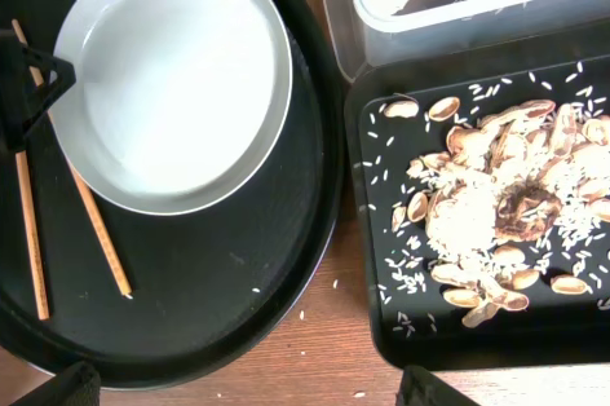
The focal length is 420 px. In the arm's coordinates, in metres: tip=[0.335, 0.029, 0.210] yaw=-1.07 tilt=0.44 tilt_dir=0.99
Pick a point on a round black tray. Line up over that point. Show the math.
Round black tray: pixel (159, 338)
Going straight down, the gripper lands at: (309, 271)
Error right in the image: about -0.120 m
Error up in the image: about -0.061 m
Image right, in the arm's axes = (cos(yaw), sin(yaw)) = (cos(-1.07), sin(-1.07)) = (0.480, -0.877)
Image up, in the arm's axes = (-sin(yaw), cos(yaw)) = (0.877, 0.480)
Move = error right * image right + error up * image up = -0.120 * (0.480, -0.877) + (-0.061) * (0.877, 0.480) = (-0.111, 0.076) m
Target = tip + move = (0.335, 0.029) + (-0.111, 0.076) = (0.224, 0.105) m
Length of the move = sqrt((-0.111)^2 + 0.076^2) = 0.135 m
Already lined up (within 0.02 m)? 0.135 >= 0.02, so no
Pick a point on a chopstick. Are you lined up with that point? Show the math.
Chopstick: pixel (87, 198)
Going straight down, the gripper lands at: (309, 271)
Error right in the image: about -0.179 m
Error up in the image: about 0.050 m
Image right, in the arm's axes = (cos(yaw), sin(yaw)) = (cos(-1.07), sin(-1.07)) = (0.480, -0.877)
Image up, in the arm's axes = (-sin(yaw), cos(yaw)) = (0.877, 0.480)
Move = error right * image right + error up * image up = -0.179 * (0.480, -0.877) + 0.050 * (0.877, 0.480) = (-0.042, 0.181) m
Target = tip + move = (0.335, 0.029) + (-0.042, 0.181) = (0.293, 0.210) m
Length of the move = sqrt((-0.042)^2 + 0.181^2) = 0.186 m
Lined up (within 0.02 m)? 0.186 >= 0.02, so no
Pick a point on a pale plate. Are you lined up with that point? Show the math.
Pale plate: pixel (169, 114)
Going straight down, the gripper lands at: (309, 271)
Error right in the image: about -0.109 m
Error up in the image: about 0.114 m
Image right, in the arm's axes = (cos(yaw), sin(yaw)) = (cos(-1.07), sin(-1.07)) = (0.480, -0.877)
Image up, in the arm's axes = (-sin(yaw), cos(yaw)) = (0.877, 0.480)
Move = error right * image right + error up * image up = -0.109 * (0.480, -0.877) + 0.114 * (0.877, 0.480) = (0.048, 0.150) m
Target = tip + move = (0.335, 0.029) + (0.048, 0.150) = (0.383, 0.179) m
Length of the move = sqrt(0.048^2 + 0.150^2) = 0.157 m
Lined up (within 0.02 m)? 0.157 >= 0.02, so no
